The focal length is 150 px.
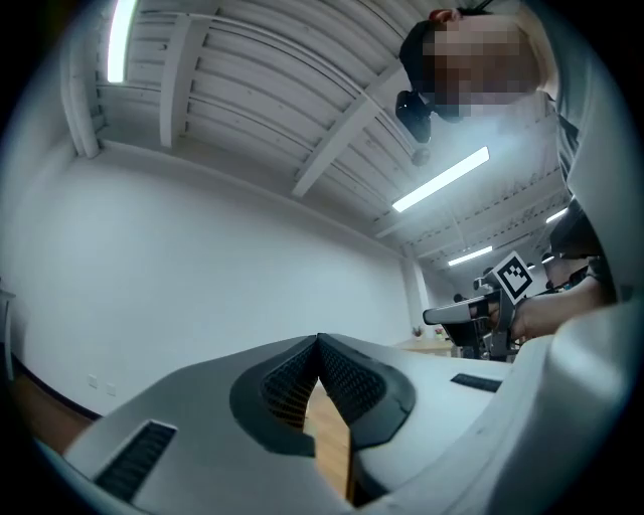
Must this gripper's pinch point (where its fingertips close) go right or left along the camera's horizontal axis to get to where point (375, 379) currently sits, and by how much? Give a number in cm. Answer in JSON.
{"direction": "right", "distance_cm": 2.0}

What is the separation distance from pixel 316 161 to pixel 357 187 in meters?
0.84

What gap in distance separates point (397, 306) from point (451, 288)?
5144mm

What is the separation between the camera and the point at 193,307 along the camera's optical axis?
3.160 ft

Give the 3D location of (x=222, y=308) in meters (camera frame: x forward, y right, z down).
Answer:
(1.098, -0.820, 0.464)

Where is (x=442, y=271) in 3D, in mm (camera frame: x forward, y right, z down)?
(4543, 4312, 649)

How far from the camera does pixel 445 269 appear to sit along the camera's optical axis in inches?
176.47

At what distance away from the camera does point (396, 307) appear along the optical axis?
256.3 cm

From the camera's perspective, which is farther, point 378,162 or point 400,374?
point 378,162

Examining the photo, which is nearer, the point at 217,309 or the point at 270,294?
the point at 217,309

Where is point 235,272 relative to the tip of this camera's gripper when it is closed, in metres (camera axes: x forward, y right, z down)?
(1.152, -0.777, 0.120)

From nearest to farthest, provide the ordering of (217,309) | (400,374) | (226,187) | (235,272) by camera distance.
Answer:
1. (400,374)
2. (217,309)
3. (235,272)
4. (226,187)

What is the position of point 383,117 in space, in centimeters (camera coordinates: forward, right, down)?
(115.4, 63.1, -136.8)

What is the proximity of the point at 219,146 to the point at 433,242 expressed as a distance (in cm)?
434.2

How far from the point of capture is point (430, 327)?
281.7cm

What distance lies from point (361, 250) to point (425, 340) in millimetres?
1911

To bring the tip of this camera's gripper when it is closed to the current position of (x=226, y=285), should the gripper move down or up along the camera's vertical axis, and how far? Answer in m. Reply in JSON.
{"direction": "down", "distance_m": 0.228}

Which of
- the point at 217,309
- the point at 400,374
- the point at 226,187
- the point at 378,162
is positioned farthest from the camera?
the point at 378,162

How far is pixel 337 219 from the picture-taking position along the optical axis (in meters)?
2.17

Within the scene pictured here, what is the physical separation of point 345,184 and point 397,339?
270.1cm

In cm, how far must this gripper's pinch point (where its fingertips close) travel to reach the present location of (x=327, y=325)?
169.6

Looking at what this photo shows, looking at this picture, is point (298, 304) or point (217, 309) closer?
point (217, 309)

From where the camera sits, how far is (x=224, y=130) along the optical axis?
123.3 centimetres

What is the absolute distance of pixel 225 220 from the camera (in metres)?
1.34

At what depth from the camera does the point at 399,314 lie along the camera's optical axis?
8.395 ft

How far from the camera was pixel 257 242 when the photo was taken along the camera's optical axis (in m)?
1.47

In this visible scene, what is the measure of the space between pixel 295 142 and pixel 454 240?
361.9cm
